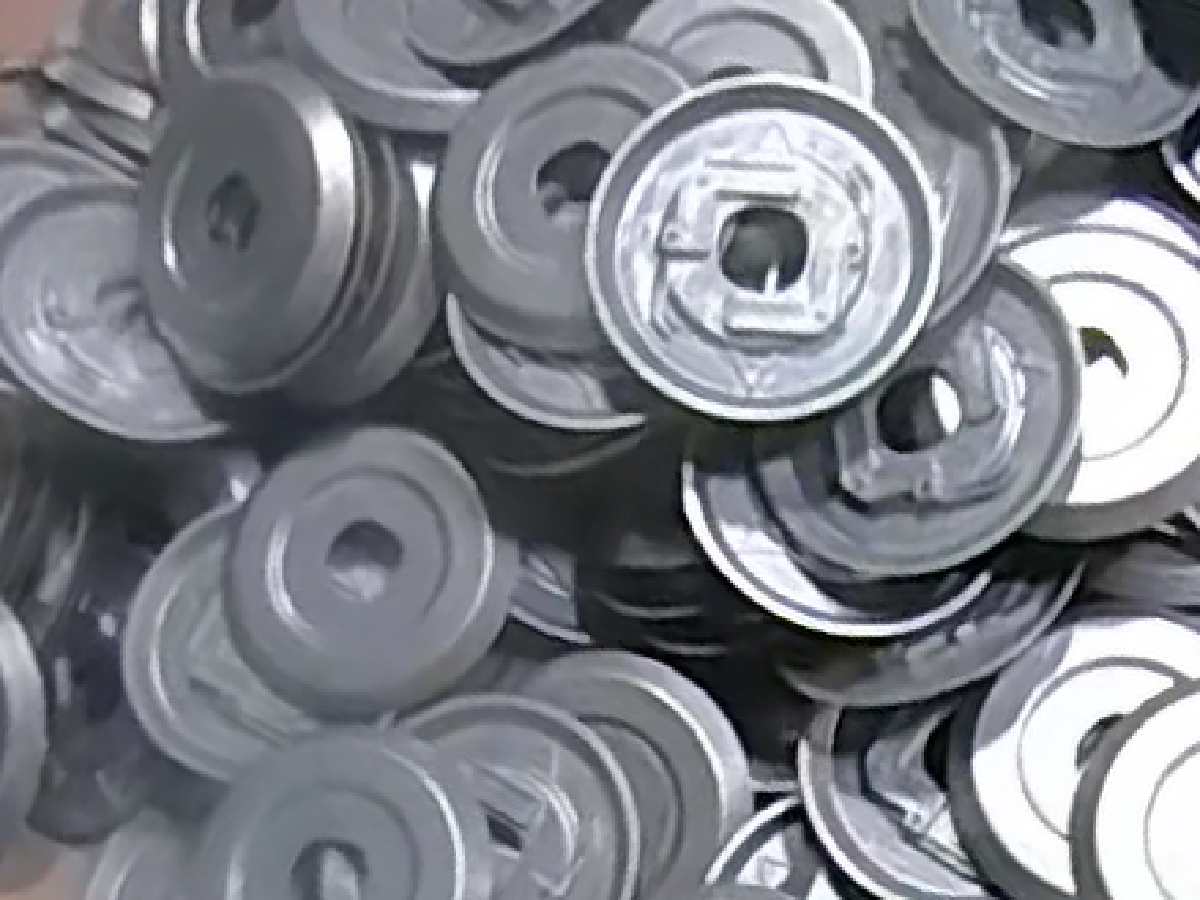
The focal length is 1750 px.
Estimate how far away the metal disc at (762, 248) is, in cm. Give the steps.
Endpoints: (584, 244), (943, 246)
True size ≈ 9.0 cm
Size in pixels = sqrt((943 - 584)^2 + (246 - 244)^2) = 359 px
Distance = focal length * true size / size in pixels = 1750 * 9.0 / 359 = 43.9 cm
